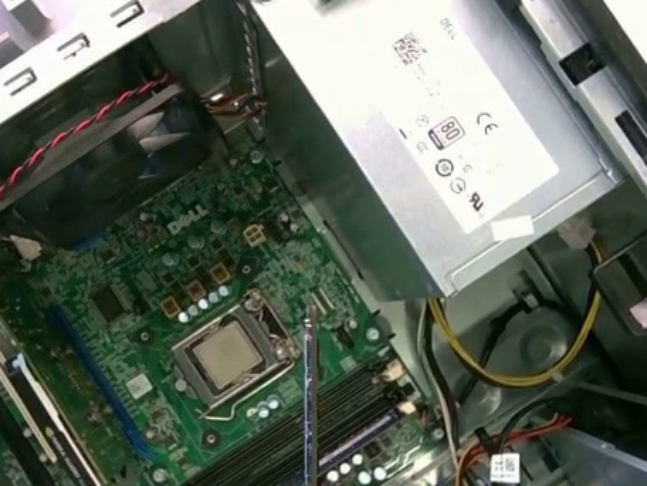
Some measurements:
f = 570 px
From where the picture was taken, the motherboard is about 35 centimetres away.
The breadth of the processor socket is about 7 centimetres.
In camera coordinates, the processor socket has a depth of 34 centimetres.
